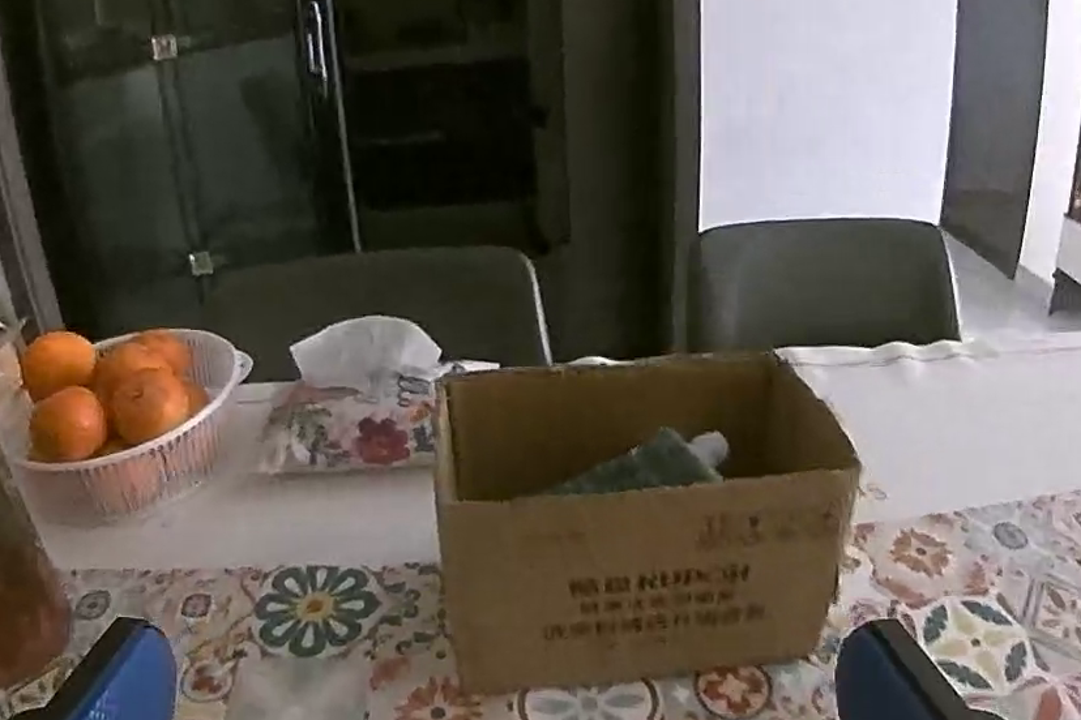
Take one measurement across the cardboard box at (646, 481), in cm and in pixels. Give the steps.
Real span ≈ 20.3 cm
Opposite edges: (637, 363), (663, 675)
Span in the image = sqrt((663 - 637)^2 + (675 - 363)^2) = 313 px
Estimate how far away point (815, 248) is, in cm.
88.6
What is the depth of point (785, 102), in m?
1.478
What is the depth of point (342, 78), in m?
1.546
